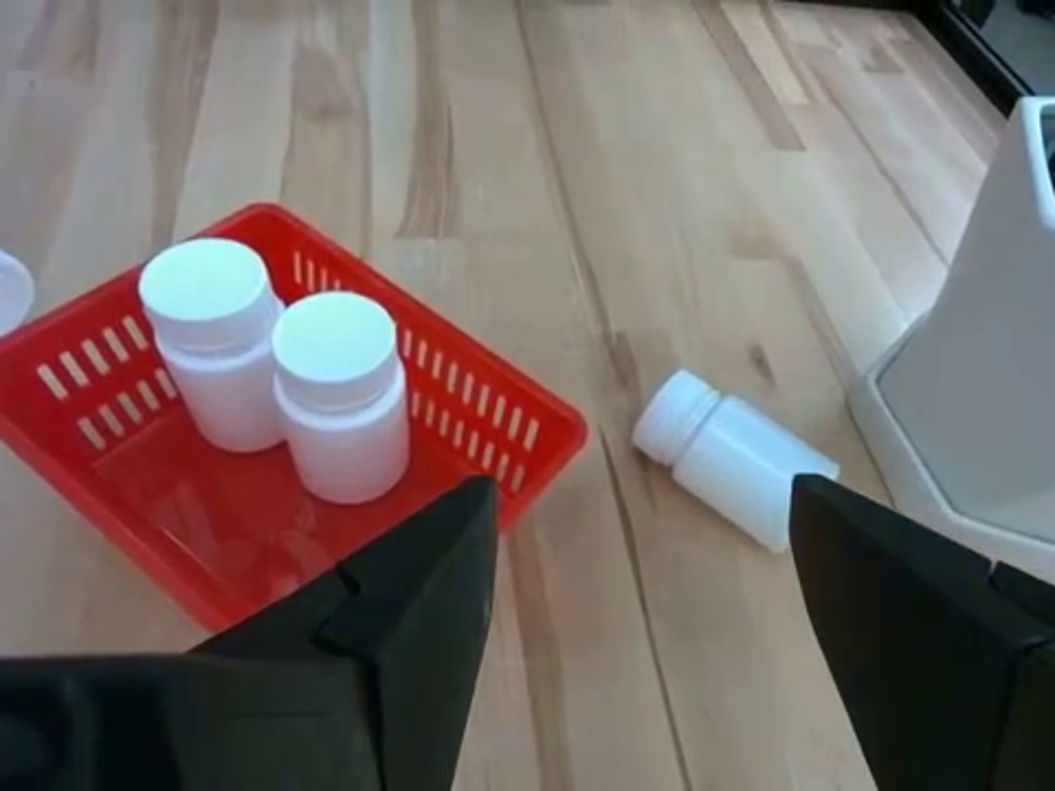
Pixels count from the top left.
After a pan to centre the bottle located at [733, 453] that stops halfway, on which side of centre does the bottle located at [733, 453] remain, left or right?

Right

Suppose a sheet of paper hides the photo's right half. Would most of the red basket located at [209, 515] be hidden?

No

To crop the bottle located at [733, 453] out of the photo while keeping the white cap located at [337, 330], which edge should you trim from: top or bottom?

Bottom

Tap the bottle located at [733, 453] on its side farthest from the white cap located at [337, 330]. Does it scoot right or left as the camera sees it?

Left

